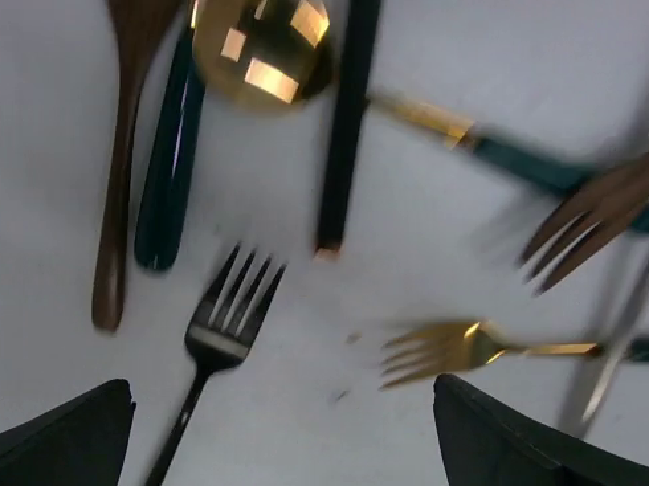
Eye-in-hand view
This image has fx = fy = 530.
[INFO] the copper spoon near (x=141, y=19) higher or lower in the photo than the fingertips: higher
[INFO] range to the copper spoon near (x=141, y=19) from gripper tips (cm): 13.0
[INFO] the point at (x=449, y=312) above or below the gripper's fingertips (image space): above
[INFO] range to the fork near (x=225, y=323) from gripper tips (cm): 7.6
